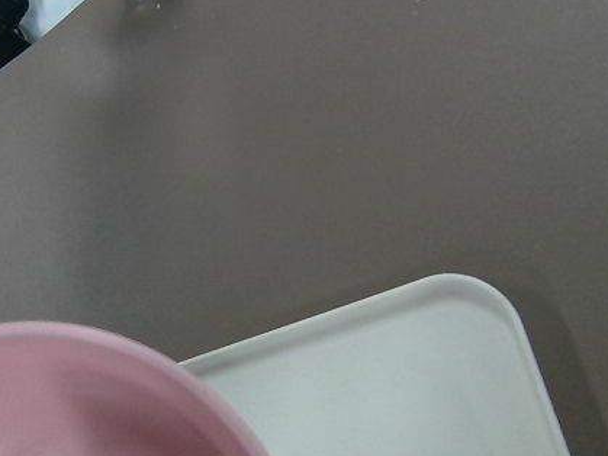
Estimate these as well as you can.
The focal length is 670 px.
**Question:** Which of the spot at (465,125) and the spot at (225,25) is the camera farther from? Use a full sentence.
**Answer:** Of the spot at (465,125) and the spot at (225,25), the one farther from the camera is the spot at (225,25).

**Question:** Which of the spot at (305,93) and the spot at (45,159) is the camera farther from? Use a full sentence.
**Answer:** Of the spot at (305,93) and the spot at (45,159), the one farther from the camera is the spot at (45,159).

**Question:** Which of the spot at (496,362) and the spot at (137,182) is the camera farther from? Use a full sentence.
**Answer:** Of the spot at (496,362) and the spot at (137,182), the one farther from the camera is the spot at (137,182).

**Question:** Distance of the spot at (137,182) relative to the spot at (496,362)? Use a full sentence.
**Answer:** The distance of the spot at (496,362) from the spot at (137,182) is about 26 centimeters.

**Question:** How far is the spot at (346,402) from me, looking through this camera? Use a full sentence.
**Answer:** Judging by eye, the spot at (346,402) is 35 centimeters from the camera.

